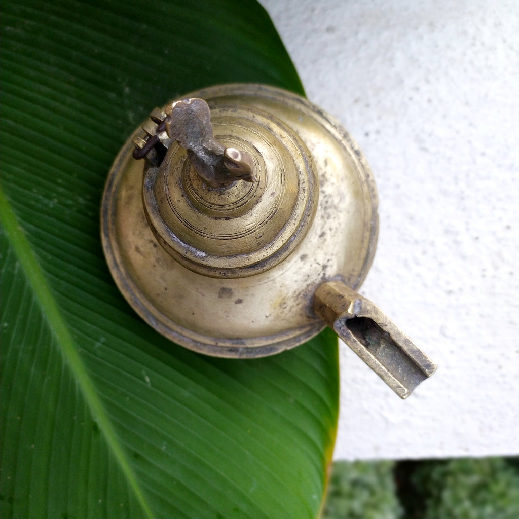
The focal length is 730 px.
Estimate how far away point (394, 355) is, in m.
0.219
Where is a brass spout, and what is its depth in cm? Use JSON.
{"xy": [372, 337], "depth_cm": 22.1}
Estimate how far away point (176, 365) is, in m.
0.294
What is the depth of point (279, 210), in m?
0.219
